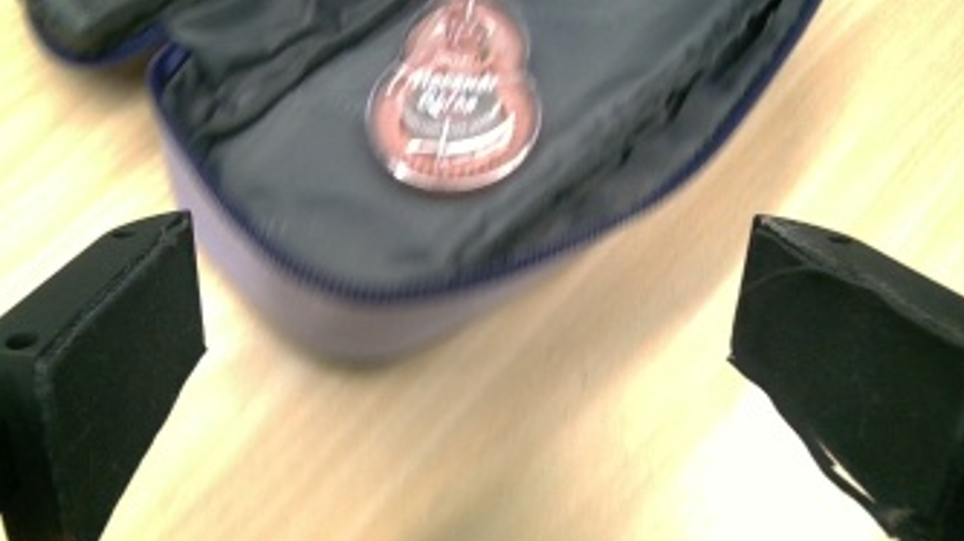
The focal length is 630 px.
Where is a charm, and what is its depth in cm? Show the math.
Location: (458, 94)
Endpoints: (404, 52), (536, 124)
Size in the image = √((536 − 404)² + (124 − 52)²) = 150 px
True size ≈ 5.1 cm
Distance from the camera = focal length × true size ÷ size in the image = 630 × 5.1 ÷ 150 = 21.4 cm
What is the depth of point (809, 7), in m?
0.17
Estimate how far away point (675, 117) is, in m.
0.19
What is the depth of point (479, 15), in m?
0.22
